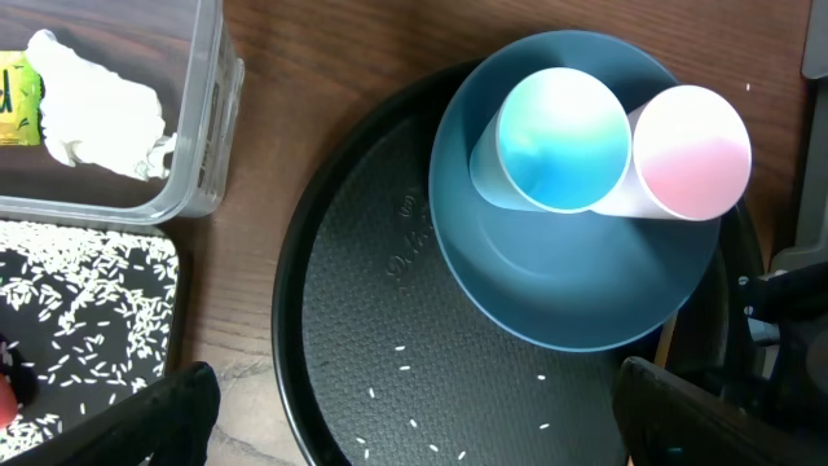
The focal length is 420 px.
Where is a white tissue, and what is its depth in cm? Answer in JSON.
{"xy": [101, 122], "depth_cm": 23.4}
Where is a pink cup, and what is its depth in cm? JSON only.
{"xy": [682, 183], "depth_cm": 23.2}
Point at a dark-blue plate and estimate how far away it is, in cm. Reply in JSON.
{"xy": [578, 278], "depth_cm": 30.4}
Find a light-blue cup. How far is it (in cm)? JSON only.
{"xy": [553, 149], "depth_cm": 26.6}
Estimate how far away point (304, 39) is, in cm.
28.6
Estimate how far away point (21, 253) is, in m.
0.247
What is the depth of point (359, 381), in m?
0.277
